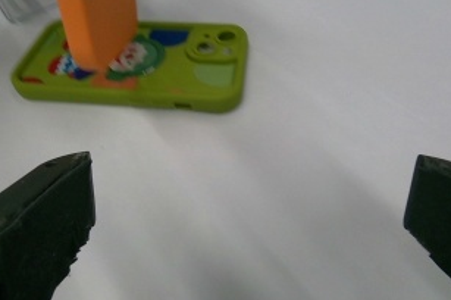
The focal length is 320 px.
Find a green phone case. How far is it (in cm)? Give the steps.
Position in the image: (177, 69)
Edge pixels: (20, 62), (244, 68)
Apparent size = √((244 - 20)² + (68 - 62)²) = 224 px
True size ≈ 15.1 cm
Depth = focal length × true size / apparent size = 320 × 15.1 / 224 = 21.6 cm
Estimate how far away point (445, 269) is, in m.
0.08
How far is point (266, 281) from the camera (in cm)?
14.0
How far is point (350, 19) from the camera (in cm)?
25.1
